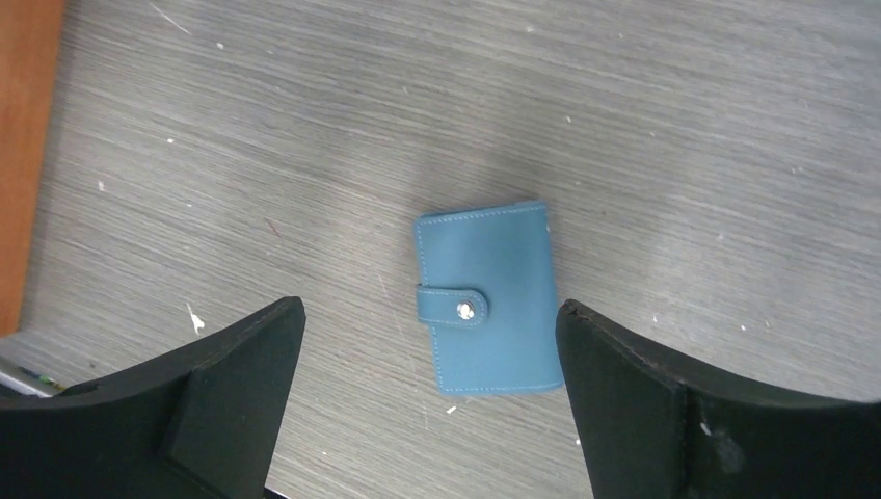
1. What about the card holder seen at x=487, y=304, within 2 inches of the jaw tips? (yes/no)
no
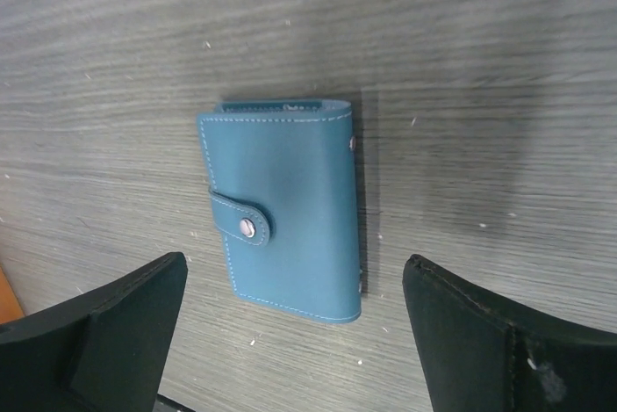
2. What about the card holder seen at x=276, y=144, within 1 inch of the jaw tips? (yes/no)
no
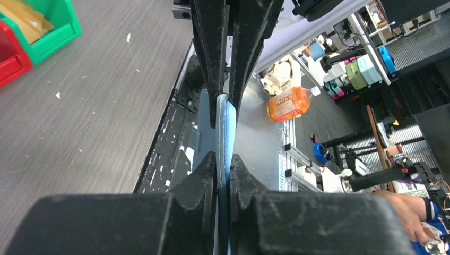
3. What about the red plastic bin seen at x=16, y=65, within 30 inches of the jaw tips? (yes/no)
yes
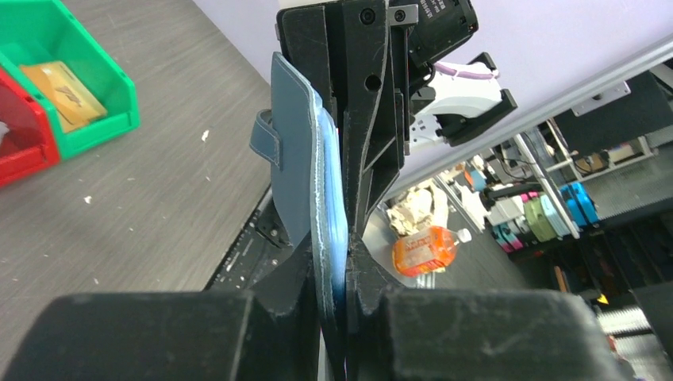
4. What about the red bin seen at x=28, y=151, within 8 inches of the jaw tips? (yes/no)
no
